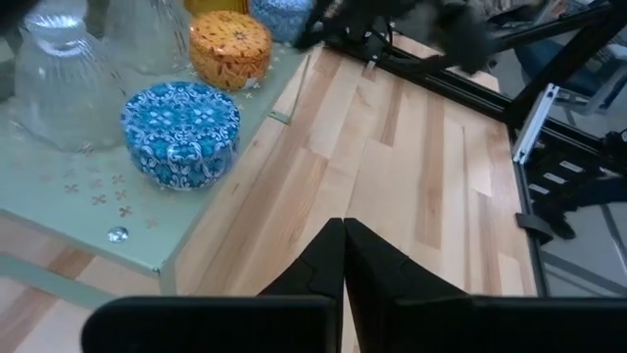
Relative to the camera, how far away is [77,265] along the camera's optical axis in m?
0.290

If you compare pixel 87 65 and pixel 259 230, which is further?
pixel 259 230

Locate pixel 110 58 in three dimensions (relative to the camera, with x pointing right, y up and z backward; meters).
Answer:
(-0.128, 0.076, -0.196)

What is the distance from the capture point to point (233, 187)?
0.388m

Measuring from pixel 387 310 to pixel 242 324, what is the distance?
3.5 cm

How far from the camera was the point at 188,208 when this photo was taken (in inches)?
7.62

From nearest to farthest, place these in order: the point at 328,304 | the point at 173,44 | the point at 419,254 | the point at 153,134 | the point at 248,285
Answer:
1. the point at 328,304
2. the point at 153,134
3. the point at 173,44
4. the point at 248,285
5. the point at 419,254

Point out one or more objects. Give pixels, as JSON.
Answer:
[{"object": "clear glass holder", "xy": [59, 73]}]

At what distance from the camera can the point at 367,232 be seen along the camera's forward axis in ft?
0.303

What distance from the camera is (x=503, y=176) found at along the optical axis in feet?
1.836

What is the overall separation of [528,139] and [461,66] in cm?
50.7

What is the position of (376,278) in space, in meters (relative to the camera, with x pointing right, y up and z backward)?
(0.013, -0.021, -0.066)

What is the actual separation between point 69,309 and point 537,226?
23.65 inches

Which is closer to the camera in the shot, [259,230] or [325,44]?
[259,230]

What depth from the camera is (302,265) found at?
0.070 metres

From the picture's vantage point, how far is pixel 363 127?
20.87 inches

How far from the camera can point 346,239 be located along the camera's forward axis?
3.42 inches
